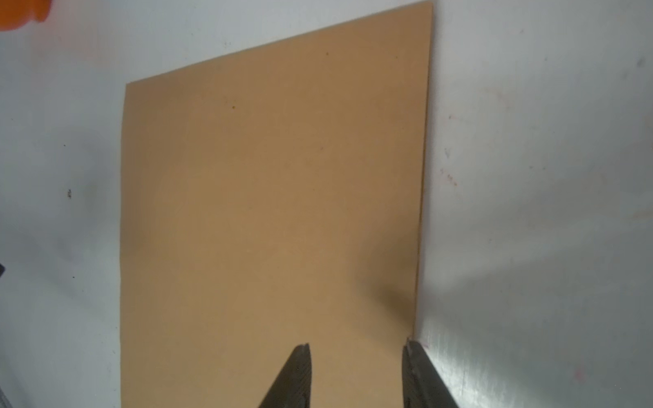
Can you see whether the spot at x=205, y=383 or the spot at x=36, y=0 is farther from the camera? The spot at x=36, y=0.
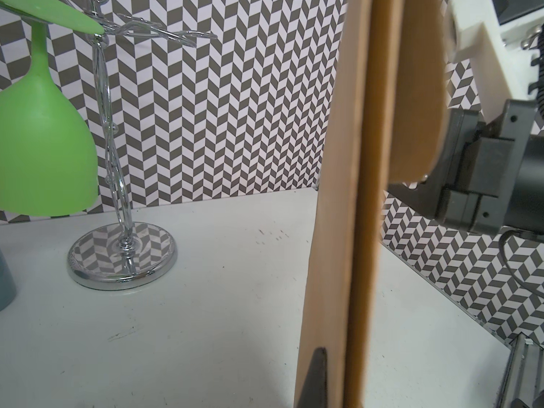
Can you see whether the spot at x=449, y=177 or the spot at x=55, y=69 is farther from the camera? The spot at x=55, y=69.
